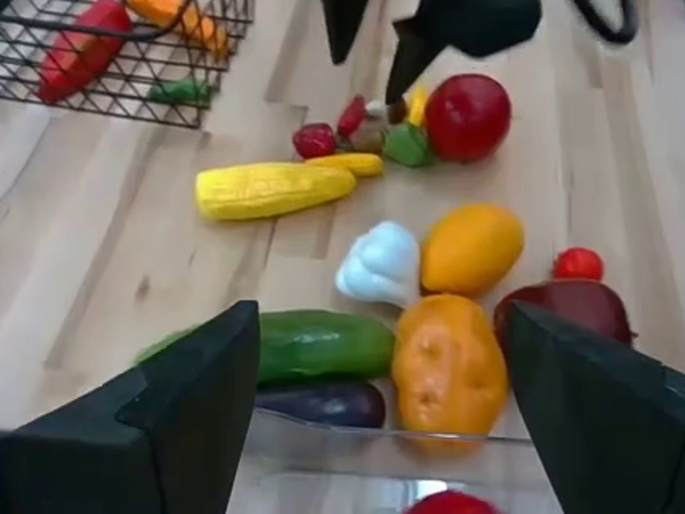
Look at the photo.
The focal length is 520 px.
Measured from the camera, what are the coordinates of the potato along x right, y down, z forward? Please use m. 0.062, 0.070, 0.284
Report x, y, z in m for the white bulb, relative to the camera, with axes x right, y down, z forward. 0.027, 0.019, 0.324
